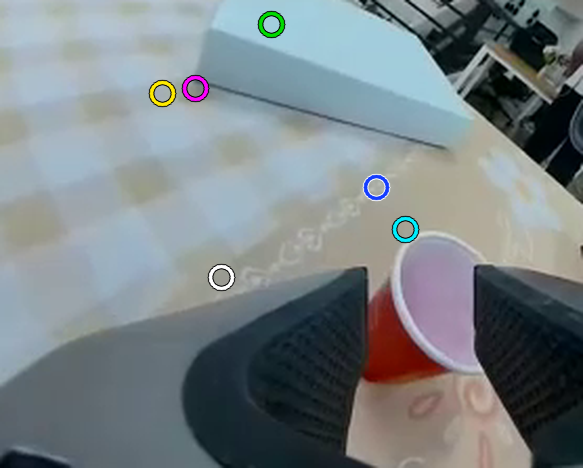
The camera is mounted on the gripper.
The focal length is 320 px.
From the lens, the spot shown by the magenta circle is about 27.5 centimetres away.
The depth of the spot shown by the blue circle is 29.4 centimetres.
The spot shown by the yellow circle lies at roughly 25.9 centimetres from the camera.
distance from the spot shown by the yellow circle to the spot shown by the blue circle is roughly 20.5 centimetres
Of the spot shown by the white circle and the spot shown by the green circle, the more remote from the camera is the spot shown by the green circle.
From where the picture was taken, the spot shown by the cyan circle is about 27.7 centimetres away.
